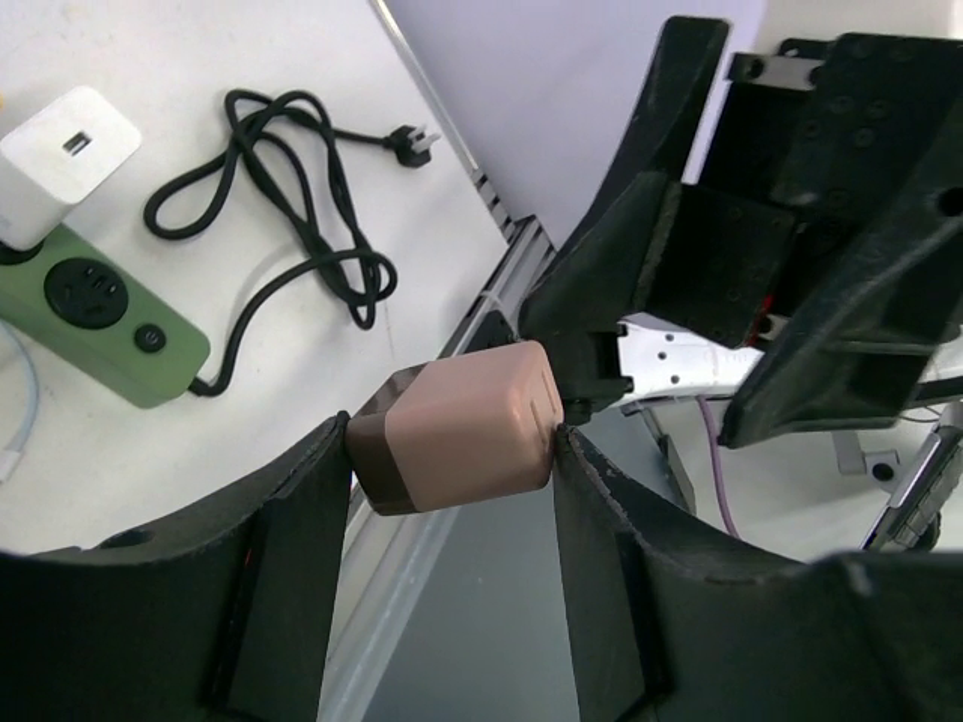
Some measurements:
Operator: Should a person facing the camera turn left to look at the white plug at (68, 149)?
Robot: no
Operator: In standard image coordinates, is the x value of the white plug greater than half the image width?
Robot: no
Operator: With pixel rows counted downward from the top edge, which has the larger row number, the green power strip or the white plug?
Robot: the green power strip
